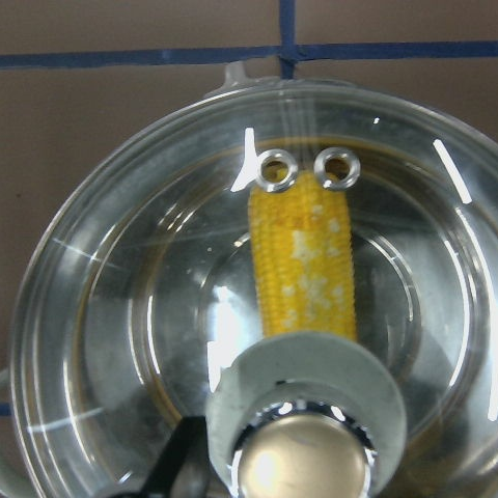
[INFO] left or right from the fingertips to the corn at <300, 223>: left
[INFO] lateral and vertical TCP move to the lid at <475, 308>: right by 3 inches, up by 0 inches
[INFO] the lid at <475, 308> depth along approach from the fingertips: 5 inches
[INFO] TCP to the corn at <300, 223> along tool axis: 3 inches
